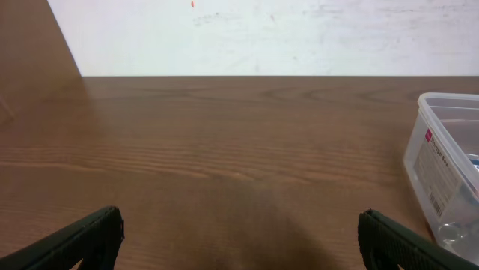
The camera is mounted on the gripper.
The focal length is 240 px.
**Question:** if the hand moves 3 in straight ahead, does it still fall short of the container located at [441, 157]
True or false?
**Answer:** true

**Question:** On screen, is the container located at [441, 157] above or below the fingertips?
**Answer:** above

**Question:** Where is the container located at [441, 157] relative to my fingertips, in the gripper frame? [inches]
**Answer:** right: 7.5 in, then down: 1.8 in, then forward: 4.9 in

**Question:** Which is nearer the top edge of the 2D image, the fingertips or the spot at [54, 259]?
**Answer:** the fingertips

